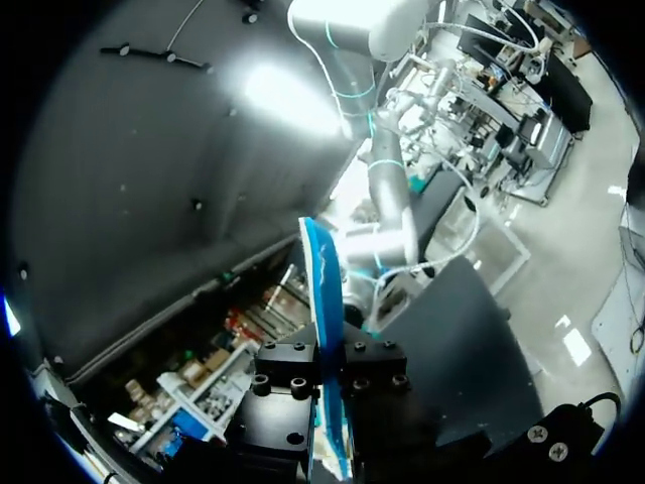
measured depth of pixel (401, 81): 447 centimetres
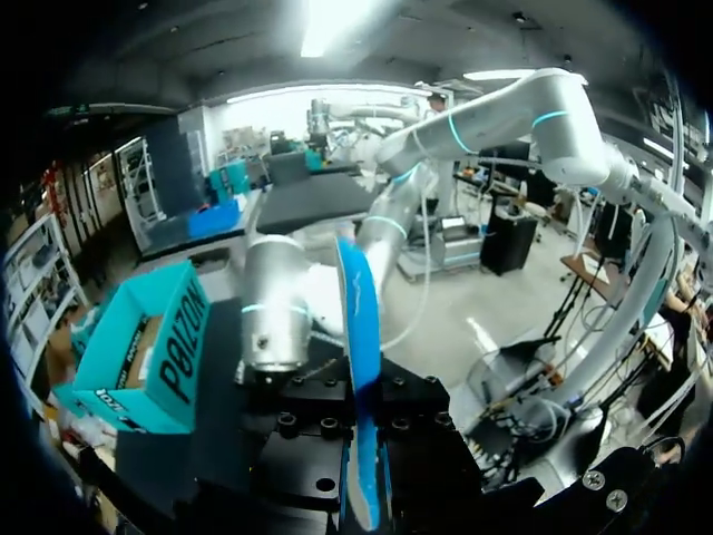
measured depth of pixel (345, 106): 99 centimetres
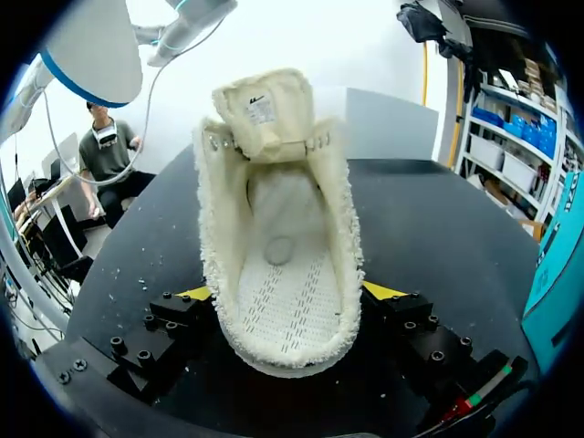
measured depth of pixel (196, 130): 10 centimetres
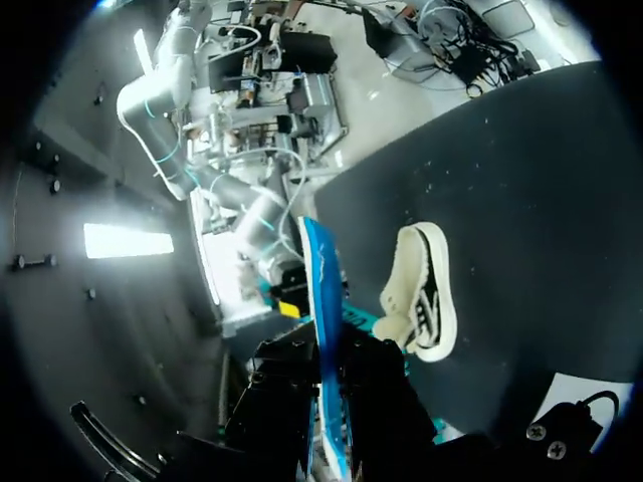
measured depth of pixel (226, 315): 593 centimetres
